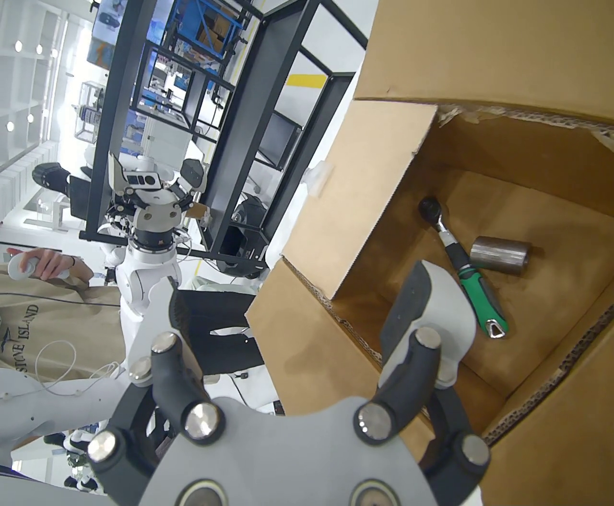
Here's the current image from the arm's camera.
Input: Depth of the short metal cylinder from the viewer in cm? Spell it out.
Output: twenty-four centimetres
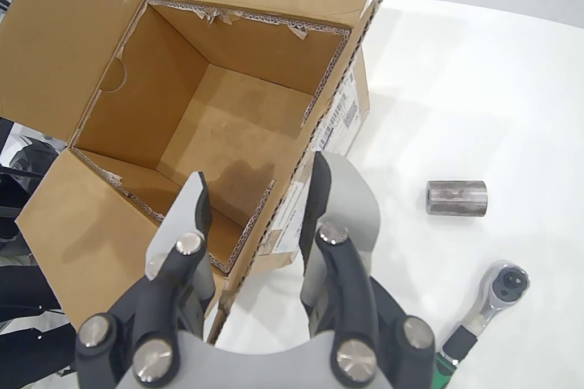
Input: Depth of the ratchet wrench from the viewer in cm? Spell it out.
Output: twenty-seven centimetres
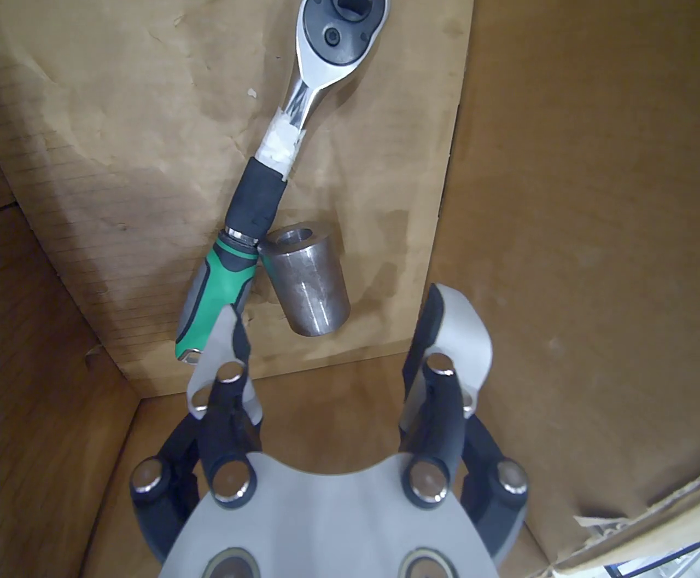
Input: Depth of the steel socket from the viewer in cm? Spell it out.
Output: thirteen centimetres
